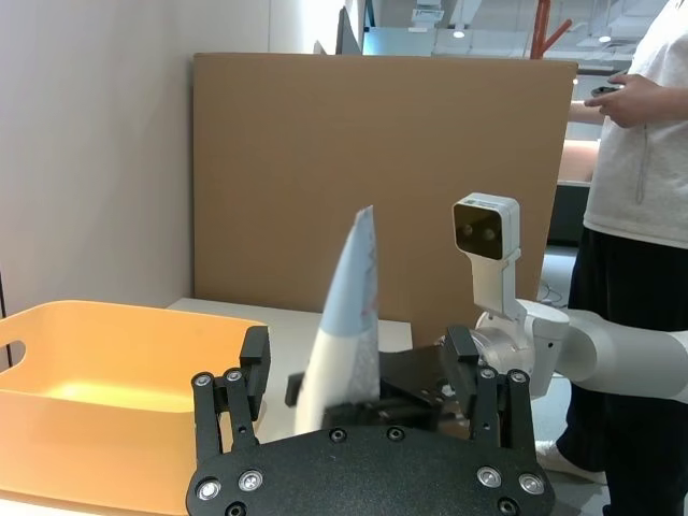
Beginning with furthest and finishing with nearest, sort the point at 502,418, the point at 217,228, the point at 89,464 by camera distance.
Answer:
the point at 217,228 > the point at 89,464 > the point at 502,418

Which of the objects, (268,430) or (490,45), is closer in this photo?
(268,430)

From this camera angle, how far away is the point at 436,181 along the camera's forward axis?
78.7 centimetres

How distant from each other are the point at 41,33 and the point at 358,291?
548 mm

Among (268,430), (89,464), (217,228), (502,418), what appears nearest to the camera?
(502,418)

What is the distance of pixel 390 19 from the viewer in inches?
168.10

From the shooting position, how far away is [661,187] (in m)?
0.719

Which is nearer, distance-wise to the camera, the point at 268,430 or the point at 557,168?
the point at 268,430

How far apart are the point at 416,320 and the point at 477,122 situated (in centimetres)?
39.5

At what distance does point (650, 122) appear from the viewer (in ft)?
2.317

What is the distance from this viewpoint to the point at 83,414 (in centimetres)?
34.0

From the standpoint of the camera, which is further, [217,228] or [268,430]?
[217,228]

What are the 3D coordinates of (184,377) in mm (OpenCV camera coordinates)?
(-208, 155, 552)

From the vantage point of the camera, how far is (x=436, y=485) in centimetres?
11.7

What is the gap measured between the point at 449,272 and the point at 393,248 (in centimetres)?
11.7

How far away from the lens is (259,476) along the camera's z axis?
0.123m

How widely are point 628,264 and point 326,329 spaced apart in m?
0.800

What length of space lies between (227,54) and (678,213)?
85.4 cm

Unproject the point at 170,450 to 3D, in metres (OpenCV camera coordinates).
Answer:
(-0.143, 0.158, 0.347)

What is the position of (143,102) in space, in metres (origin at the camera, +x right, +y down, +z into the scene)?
(-0.335, -0.264, 0.705)

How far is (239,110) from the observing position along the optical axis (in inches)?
32.60

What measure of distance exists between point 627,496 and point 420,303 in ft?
1.942

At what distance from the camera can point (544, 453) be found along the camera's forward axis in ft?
3.989
